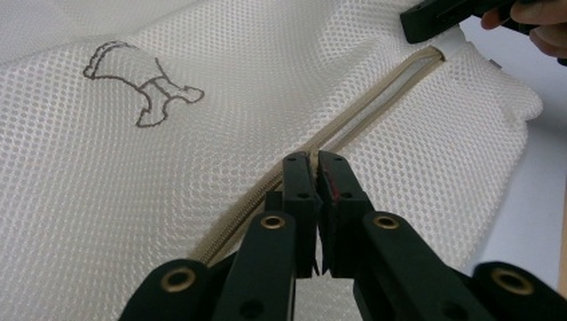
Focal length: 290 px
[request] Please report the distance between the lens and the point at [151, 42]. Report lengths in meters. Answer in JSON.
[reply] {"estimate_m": 0.231}
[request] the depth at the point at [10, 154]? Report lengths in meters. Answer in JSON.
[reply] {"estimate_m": 0.153}
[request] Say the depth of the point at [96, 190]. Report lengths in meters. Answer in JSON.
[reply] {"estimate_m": 0.159}
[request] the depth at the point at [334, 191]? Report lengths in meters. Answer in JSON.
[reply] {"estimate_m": 0.080}
